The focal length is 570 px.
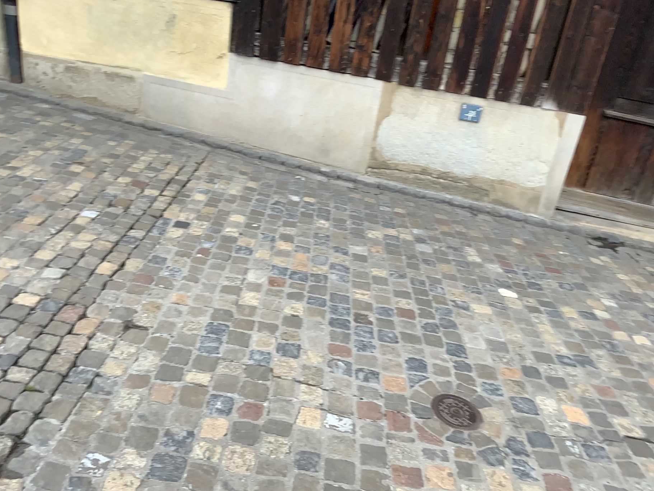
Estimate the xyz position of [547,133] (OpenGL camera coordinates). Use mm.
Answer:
(1639, 827, -4252)

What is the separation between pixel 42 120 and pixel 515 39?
3.44 metres

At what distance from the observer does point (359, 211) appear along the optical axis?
3870mm

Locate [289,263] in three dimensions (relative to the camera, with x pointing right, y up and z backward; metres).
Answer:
(-0.20, -0.09, -2.99)

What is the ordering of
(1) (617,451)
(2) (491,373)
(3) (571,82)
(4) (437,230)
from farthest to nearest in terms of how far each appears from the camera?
(3) (571,82) → (4) (437,230) → (2) (491,373) → (1) (617,451)

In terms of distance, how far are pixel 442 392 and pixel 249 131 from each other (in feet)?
9.38

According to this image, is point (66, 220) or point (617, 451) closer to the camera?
point (617, 451)

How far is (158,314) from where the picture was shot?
2.34 meters

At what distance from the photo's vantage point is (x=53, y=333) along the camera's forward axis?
82.0 inches

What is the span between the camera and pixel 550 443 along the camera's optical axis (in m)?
2.04

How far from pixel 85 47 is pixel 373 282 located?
3.02 meters

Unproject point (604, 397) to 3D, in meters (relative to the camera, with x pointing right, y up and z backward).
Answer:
(1.14, -0.62, -2.35)

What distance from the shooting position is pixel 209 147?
4.42 metres

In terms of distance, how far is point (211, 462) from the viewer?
1.70 metres

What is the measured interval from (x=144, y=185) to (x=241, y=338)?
161 cm

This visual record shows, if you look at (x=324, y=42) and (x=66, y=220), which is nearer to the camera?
(x=66, y=220)

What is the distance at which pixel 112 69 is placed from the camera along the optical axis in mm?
4387

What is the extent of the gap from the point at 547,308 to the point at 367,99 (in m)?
2.07

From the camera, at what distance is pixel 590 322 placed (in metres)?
2.97

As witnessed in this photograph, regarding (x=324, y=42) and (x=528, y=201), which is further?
(x=528, y=201)

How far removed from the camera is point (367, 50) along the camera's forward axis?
413 centimetres

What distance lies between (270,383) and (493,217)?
2.76 m

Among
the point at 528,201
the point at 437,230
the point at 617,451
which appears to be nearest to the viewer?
the point at 617,451
